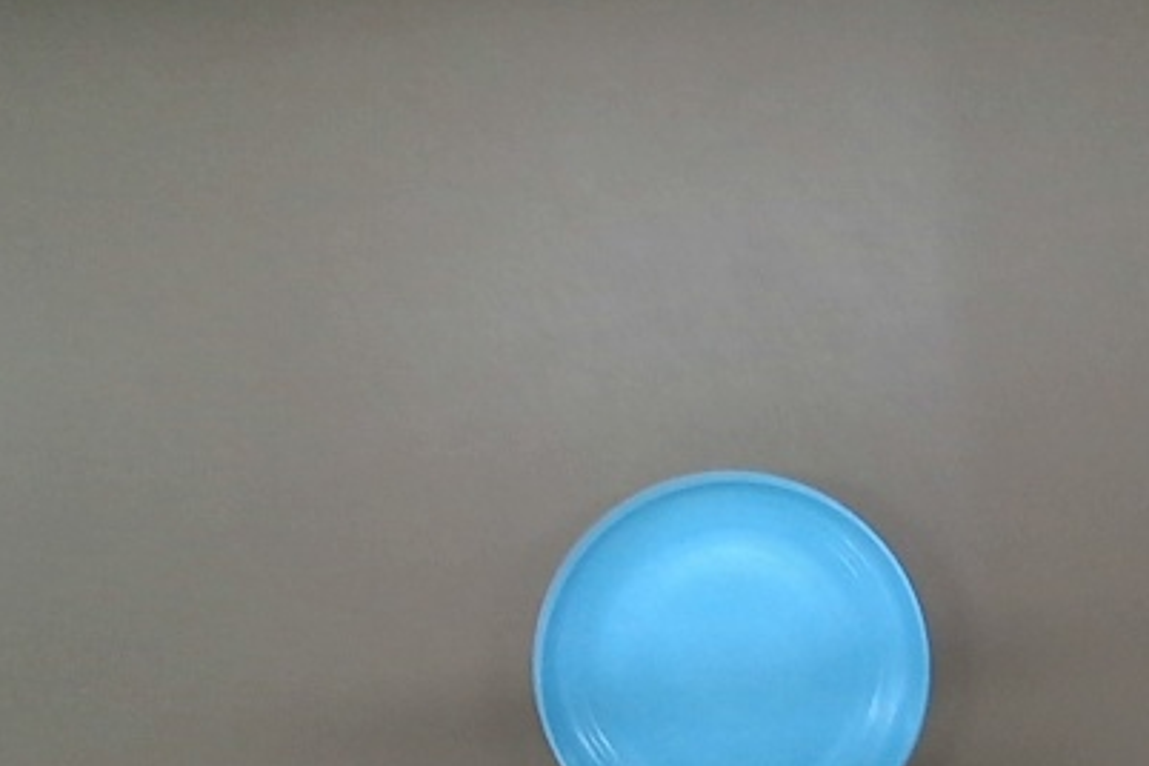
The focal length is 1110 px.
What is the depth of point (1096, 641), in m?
0.580
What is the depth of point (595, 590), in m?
0.568
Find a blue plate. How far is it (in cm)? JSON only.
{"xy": [733, 667], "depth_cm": 57.5}
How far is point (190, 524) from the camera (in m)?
0.575
